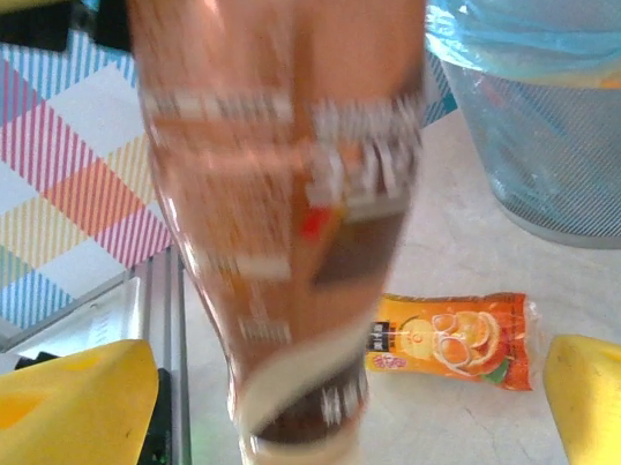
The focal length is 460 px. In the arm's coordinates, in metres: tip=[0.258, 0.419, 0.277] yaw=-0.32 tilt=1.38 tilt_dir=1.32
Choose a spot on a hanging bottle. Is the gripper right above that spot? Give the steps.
Hanging bottle: pixel (284, 142)
Spot straight below the gripper: below the picture
Error right in the picture ≈ 0.008 m
Error up in the picture ≈ 0.011 m
Picture right, in the arm's axes = (cos(yaw), sin(yaw)) = (cos(-0.32), sin(-0.32)) = (0.949, -0.315)
Picture up, in the arm's axes = (-sin(yaw), cos(yaw)) = (0.315, 0.949)
Move = error right × picture right + error up × picture up = 0.008 × (0.949, -0.315) + 0.011 × (0.315, 0.949) = (0.011, 0.008) m
Target = tip + move = (0.258, 0.419) + (0.011, 0.008) = (0.269, 0.427) m
Distance to move = √(0.011² + 0.008²) = 0.014 m
Lined up (within 0.02 m)? 0.014 < 0.02, so yes
